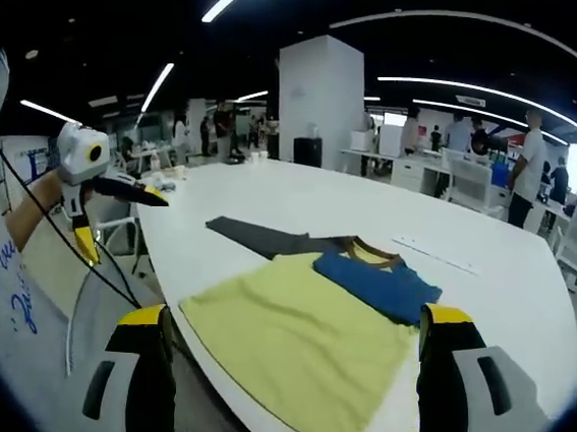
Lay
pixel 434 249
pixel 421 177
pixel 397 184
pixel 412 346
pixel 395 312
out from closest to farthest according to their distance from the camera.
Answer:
pixel 412 346 → pixel 395 312 → pixel 434 249 → pixel 421 177 → pixel 397 184

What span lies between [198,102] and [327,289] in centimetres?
662.3

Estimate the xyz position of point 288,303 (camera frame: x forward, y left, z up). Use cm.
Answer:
(36.7, 0.1, -15.8)

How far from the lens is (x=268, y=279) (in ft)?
1.409

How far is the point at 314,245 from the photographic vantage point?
55.5 cm

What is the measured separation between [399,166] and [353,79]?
5.930 ft

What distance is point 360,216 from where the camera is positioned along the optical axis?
736 millimetres

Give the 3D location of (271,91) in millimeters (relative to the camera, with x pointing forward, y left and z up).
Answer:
(3675, 350, 2405)

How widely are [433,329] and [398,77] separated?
5.473 metres

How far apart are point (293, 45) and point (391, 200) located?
3.296 m

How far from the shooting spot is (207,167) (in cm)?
166.1

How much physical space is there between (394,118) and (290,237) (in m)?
5.105

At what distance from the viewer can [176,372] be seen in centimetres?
23.7

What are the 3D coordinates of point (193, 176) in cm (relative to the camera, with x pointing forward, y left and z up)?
(136.8, 65.3, 27.2)

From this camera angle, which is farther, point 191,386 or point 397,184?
point 397,184

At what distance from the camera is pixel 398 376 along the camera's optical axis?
8.38 inches

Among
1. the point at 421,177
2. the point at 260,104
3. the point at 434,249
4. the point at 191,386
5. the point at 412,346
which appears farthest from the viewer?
the point at 260,104

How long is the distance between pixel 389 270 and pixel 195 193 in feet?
3.017

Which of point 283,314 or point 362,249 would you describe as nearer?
point 283,314

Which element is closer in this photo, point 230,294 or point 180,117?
point 230,294

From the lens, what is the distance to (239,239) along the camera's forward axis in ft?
1.941

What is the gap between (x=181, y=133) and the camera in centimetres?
530.9

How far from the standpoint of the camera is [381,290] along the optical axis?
38.4 cm
